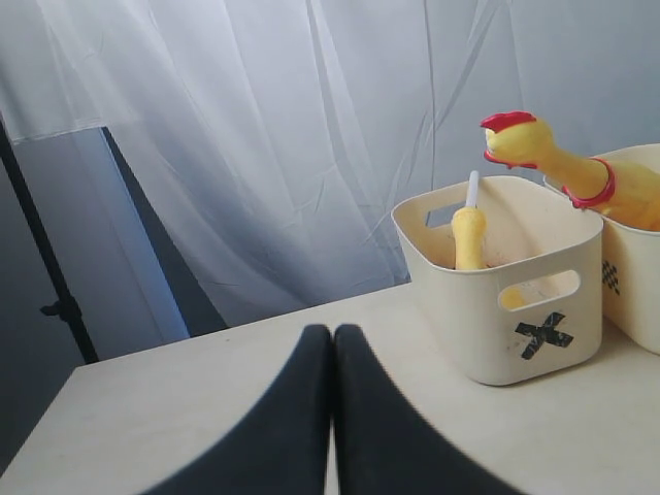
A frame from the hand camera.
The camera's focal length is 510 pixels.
Find the depth of the surface at <596, 199>. Use millimeters. No need to be exact. Answer in a sentence.
I'd estimate 524 mm.
Camera-to-surface at <107, 53> range in millimeters? No need to be exact. Answer in a sentence.
I'd say 819 mm.
Tell me if the surface at <481, 237> is nearer to the camera than 1200 mm. Yes or no?
Yes.
What's the as-the-crow-flies distance from the surface at <481, 237> to the surface at <288, 453> in millimeters? No need to be exact. Answer in a sentence.
I get 573 mm.
